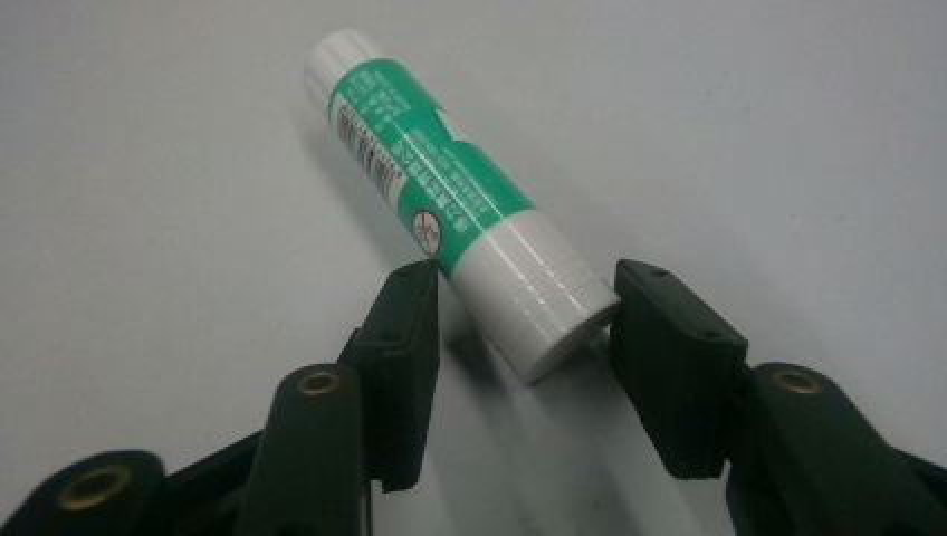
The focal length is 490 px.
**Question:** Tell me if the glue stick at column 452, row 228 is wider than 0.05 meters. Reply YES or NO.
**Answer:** NO

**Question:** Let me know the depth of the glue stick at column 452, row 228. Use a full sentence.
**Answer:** The range from the camera to the glue stick at column 452, row 228 is 8.7 centimeters.

